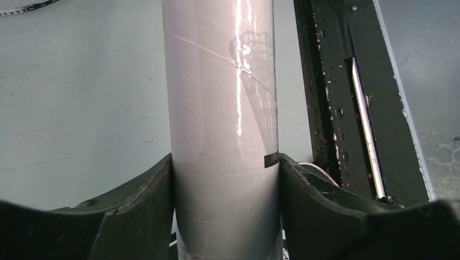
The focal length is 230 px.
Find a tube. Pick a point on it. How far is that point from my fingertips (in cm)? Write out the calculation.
Where the fingertips would meet: at (228, 158), depth ≈ 14.9 cm
Tube: at (219, 43), depth ≈ 10.6 cm
Ahead = object depth − fingertip depth = 10.6 − 14.9 = -4.3 cm
Right of the fingertips ≈ -0.4 cm
Down from the fingertips ≈ -5.7 cm
Straight-line distance = √(ahead² + right² + down²) = √((-4.3)² + (-0.4)² + (-5.7)²) = 7.2 cm
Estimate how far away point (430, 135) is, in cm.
34.9
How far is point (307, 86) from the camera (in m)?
0.379
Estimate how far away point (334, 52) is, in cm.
39.8
